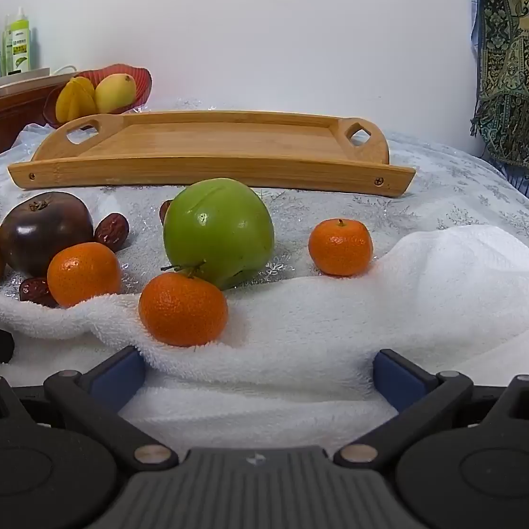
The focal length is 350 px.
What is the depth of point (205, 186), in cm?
17.2
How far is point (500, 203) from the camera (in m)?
0.313
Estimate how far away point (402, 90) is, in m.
0.658
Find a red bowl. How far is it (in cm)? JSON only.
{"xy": [146, 81], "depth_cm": 56.9}
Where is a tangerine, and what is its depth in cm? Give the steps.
Pixel: (183, 310)
Endpoints: (139, 300), (226, 322)
Size in the image = sqrt((226 - 139)^2 + (322 - 300)^2) = 90 px
Physical size ≈ 3.9 cm
Distance = focal length * physical size / size in the image = 350 * 3.9 / 90 = 15.2 cm
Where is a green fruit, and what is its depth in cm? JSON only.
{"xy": [218, 225], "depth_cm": 15.7}
